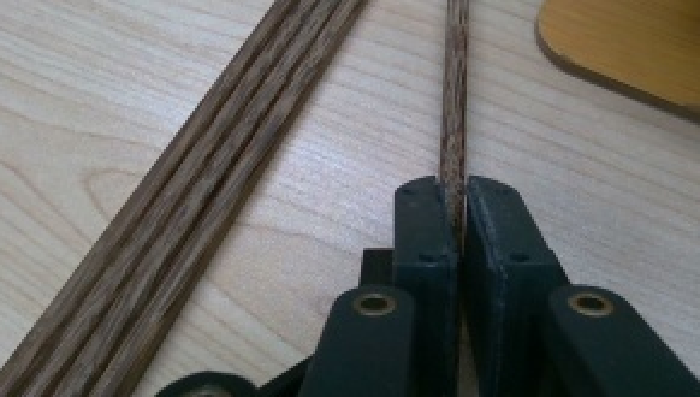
What distance separates the single dark wooden chopstick at x=455, y=44 from the camera?
The distance from the camera to the single dark wooden chopstick at x=455, y=44 is 0.133 meters.

Between the point at x=638, y=297 and the coaster at x=669, y=68, what's the distance?
From the point at x=638, y=297 to the coaster at x=669, y=68 it is 0.057 meters.

I'd like the distance from the camera to the point at x=234, y=176.
The picture puts the point at x=234, y=176 at a depth of 0.126 meters.

Estimate the distance that separates the point at x=280, y=232 and the single dark wooden chopstick at x=455, y=44.
Taking depth into account, the point at x=280, y=232 and the single dark wooden chopstick at x=455, y=44 are 0.065 meters apart.

What's the range from the camera to the coaster at x=669, y=68?
From where the picture was taken, the coaster at x=669, y=68 is about 0.119 meters away.

What's the camera depth reading for the point at x=503, y=75?
From the lens, the point at x=503, y=75 is about 0.129 meters away.

What's the 3D distance the point at x=234, y=176 to the point at x=619, y=282?
The segment joining the point at x=234, y=176 and the point at x=619, y=282 has a length of 0.090 meters.

Estimate the camera's range to the point at x=287, y=299.
In this image, the depth of the point at x=287, y=299 is roughly 0.119 meters.

